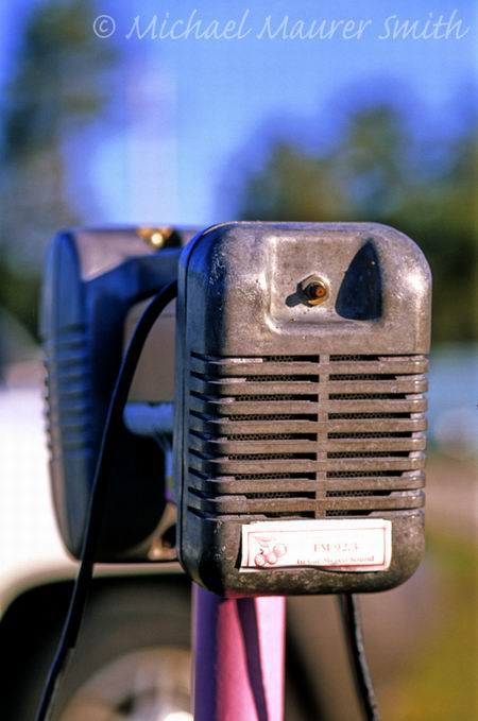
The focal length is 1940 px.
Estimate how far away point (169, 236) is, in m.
1.260
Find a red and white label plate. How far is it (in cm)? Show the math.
Location: (318, 545)
Endpoints: (242, 546), (391, 544)
Apparent span = sqrt((391 - 242)^2 + (546 - 544)^2) = 149 px
Real span: about 7.7 cm
Depth = focal length * real span / apparent span = 1940 * 7.7 / 149 = 100.3 cm
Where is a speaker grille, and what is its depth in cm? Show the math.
Location: (307, 434)
Endpoints: (188, 441), (424, 430)
Apparent span = sqrt((424 - 188)^2 + (441 - 430)^2) = 236 px
Real span: about 12.2 cm
Depth = focal length * real span / apparent span = 1940 * 12.2 / 236 = 100.3 cm
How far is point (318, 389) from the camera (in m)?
0.999
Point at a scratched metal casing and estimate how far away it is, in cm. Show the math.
Location: (300, 394)
Endpoints: (284, 591), (312, 225)
Apparent span = sqrt((312 - 284)^2 + (591 - 225)^2) = 367 px
Real span: about 19.0 cm
Depth = focal length * real span / apparent span = 1940 * 19.0 / 367 = 100.4 cm
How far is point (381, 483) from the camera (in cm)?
101.2
